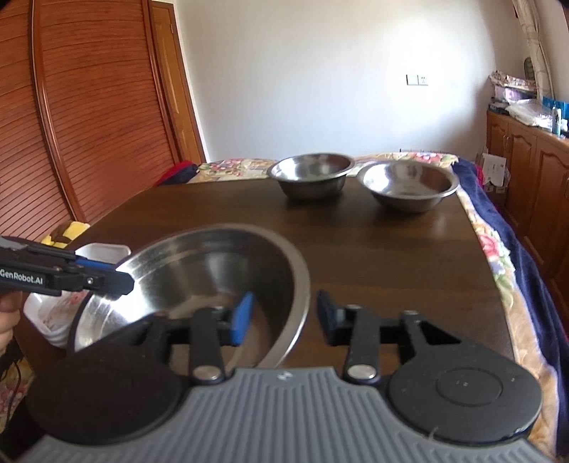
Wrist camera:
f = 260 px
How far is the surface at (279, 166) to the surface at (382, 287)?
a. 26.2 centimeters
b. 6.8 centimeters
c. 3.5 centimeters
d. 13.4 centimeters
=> a. 26.2 centimeters
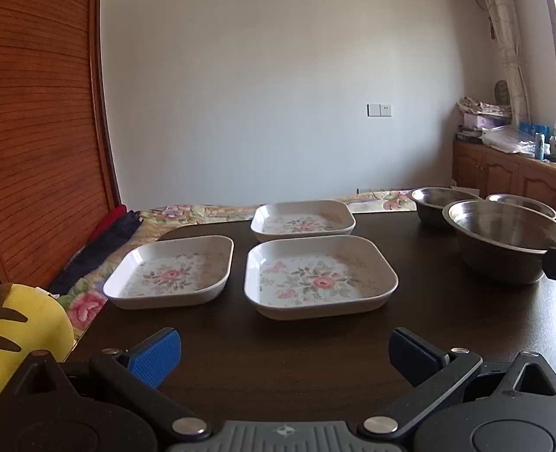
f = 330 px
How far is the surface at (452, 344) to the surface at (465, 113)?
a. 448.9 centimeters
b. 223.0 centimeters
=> b. 223.0 centimeters
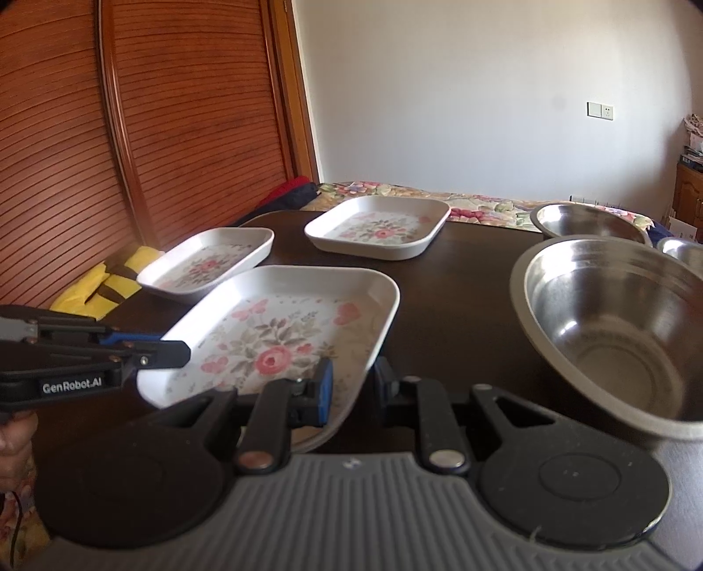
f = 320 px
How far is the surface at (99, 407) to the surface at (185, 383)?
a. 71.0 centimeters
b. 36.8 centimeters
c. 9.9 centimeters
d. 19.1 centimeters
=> c. 9.9 centimeters
